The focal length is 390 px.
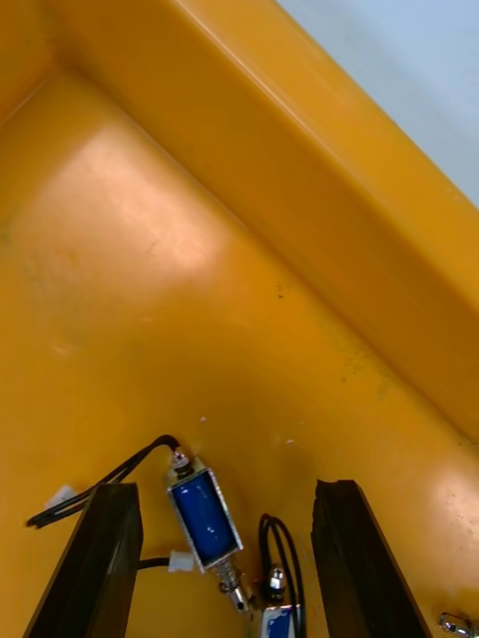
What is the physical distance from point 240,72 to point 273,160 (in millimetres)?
22

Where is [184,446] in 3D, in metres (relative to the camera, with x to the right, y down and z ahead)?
(-0.016, 0.049, 0.139)

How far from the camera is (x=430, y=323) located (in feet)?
0.33

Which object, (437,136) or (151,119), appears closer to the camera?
(151,119)

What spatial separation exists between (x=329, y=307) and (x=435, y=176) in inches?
2.75

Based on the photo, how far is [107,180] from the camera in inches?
5.47

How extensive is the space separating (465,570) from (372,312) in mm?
113

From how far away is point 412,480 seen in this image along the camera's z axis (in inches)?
5.82

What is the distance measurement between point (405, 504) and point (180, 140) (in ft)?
0.51

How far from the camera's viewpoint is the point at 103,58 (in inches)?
4.64

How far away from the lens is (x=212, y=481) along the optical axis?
0.13m

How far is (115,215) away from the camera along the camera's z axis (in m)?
0.14

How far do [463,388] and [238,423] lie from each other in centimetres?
7.4

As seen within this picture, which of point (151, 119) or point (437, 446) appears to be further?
point (437, 446)

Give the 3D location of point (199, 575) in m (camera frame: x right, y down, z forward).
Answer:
(-0.011, 0.095, 0.139)

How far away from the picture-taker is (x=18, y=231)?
13.5cm

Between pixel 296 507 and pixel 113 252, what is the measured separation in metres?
0.11

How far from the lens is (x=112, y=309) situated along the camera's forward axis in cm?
13.8

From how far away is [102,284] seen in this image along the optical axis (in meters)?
0.14

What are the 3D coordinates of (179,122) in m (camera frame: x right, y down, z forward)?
(-0.015, -0.056, 0.116)
